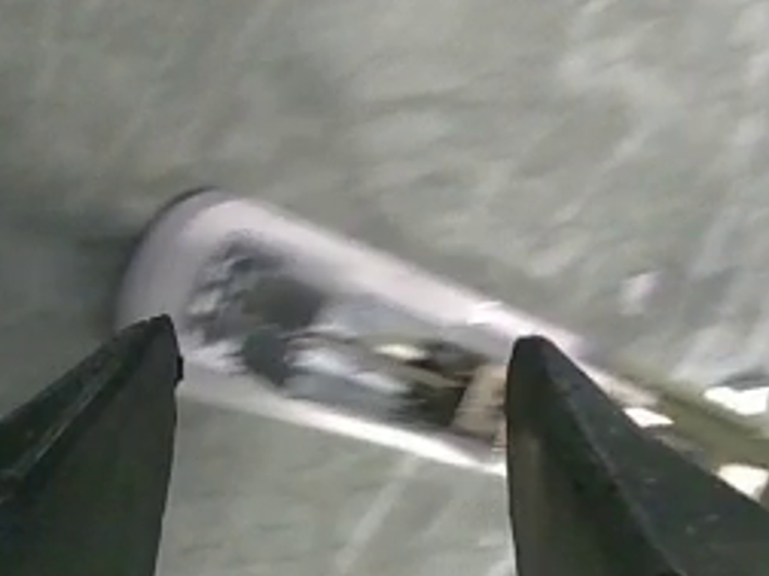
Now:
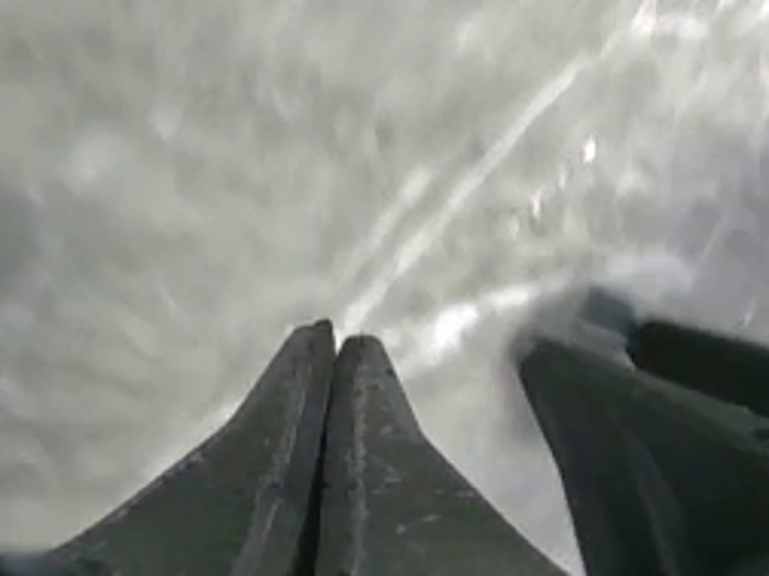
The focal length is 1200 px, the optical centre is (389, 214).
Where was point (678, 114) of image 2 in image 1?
out of view
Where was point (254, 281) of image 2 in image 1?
out of view
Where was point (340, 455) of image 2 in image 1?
on the gripper
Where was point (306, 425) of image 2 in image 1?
on the gripper
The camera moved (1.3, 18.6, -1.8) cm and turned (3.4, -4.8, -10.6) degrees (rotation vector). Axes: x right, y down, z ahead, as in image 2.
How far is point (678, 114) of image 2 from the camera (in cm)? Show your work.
In image 1: out of view, so can't triangulate
Estimated depth ≈ 33.5 cm
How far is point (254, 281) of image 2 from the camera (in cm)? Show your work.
In image 1: out of view, so can't triangulate
Estimated depth ≈ 27.5 cm
